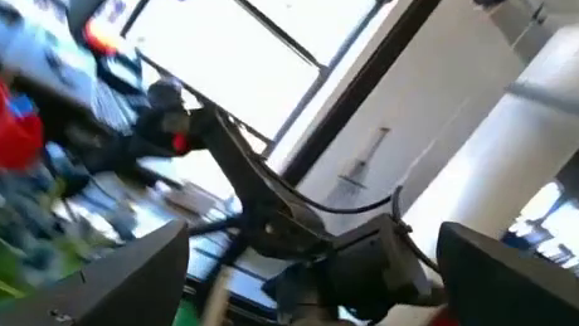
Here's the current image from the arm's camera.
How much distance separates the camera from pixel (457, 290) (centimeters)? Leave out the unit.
9.6
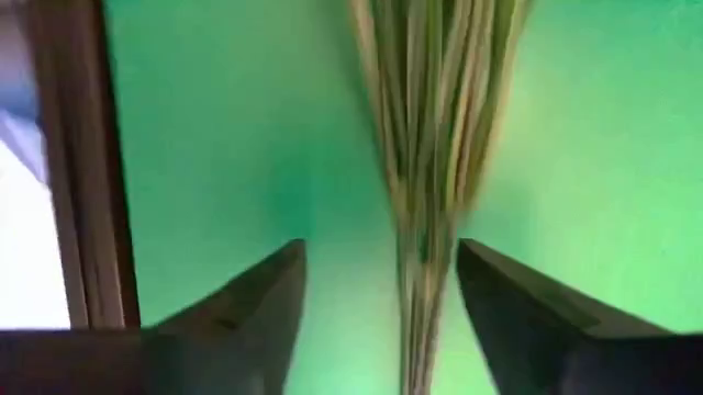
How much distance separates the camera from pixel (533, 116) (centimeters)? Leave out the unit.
11.1
